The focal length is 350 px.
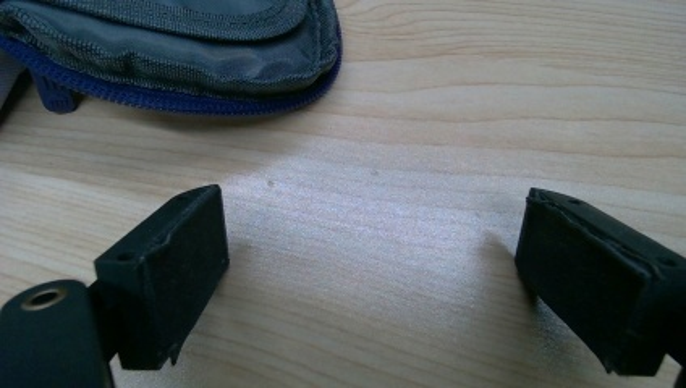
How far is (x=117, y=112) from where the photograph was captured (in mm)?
122

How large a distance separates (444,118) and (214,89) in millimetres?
74

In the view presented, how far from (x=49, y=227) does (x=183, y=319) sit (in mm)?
65

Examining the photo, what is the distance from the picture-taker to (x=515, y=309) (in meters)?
0.092

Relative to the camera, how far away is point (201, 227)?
0.254ft

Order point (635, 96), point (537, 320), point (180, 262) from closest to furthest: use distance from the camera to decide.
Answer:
point (180, 262), point (537, 320), point (635, 96)

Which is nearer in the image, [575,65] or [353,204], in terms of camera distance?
[353,204]

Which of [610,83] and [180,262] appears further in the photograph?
[610,83]

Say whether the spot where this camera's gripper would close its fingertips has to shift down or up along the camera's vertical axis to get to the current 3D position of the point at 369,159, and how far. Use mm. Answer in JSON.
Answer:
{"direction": "up", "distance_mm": 20}

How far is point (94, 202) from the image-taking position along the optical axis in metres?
0.106

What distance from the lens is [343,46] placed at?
0.137 m

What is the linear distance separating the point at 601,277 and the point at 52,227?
0.453ft

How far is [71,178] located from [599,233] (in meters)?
0.141

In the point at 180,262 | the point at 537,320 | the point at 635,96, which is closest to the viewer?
the point at 180,262

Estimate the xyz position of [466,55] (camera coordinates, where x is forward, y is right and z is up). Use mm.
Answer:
(134, 48, 54)

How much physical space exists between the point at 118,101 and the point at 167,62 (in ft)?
0.055

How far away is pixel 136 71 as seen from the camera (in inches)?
3.66

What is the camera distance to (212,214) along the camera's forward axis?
0.083 m

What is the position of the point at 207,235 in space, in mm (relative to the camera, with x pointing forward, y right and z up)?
(80, -31, -9)

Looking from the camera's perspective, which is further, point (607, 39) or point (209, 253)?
point (607, 39)

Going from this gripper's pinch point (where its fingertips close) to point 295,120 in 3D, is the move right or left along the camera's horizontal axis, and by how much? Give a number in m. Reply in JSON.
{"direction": "left", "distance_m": 0.025}

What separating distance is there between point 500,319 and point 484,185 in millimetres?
40

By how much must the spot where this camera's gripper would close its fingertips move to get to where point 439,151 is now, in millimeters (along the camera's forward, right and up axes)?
(2, 23, 23)

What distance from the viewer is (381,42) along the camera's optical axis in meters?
0.137

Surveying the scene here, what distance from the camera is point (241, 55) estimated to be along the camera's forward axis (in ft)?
0.343

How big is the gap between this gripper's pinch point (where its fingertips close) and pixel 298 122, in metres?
0.041

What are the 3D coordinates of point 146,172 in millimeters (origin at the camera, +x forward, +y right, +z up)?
(111, -62, 7)
